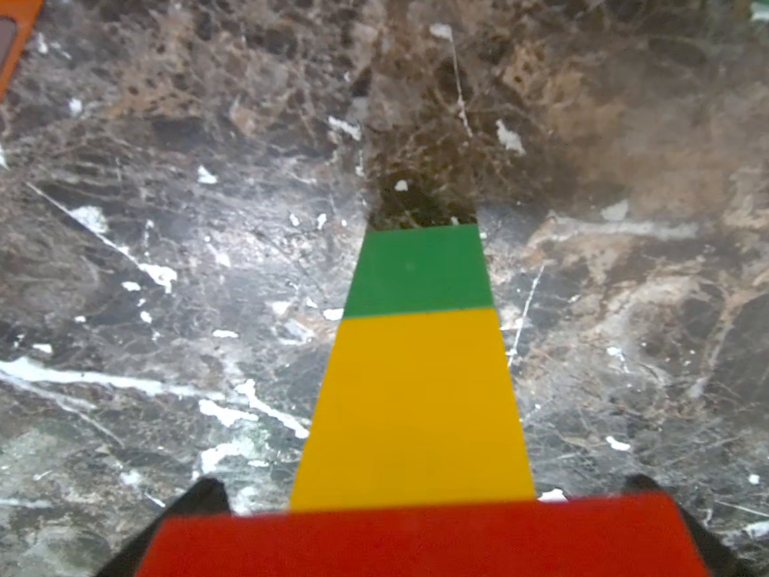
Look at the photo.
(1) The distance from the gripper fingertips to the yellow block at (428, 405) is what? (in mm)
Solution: 34
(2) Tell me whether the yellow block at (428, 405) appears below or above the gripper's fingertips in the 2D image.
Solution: above
